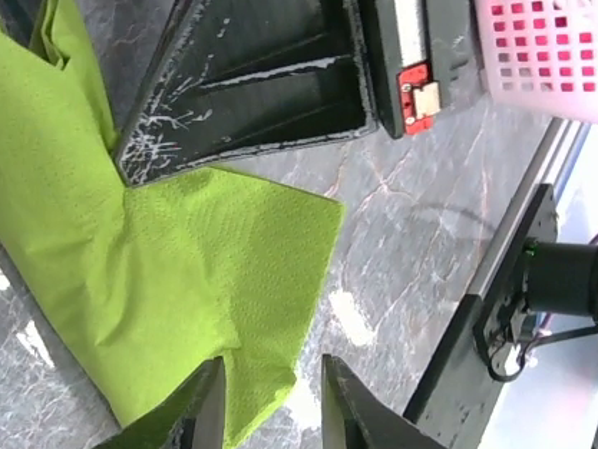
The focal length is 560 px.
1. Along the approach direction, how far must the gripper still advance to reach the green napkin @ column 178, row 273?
about 54 mm
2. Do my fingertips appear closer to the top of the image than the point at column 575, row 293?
no
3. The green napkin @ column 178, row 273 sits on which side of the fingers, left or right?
left
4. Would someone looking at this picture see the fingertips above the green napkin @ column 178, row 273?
no
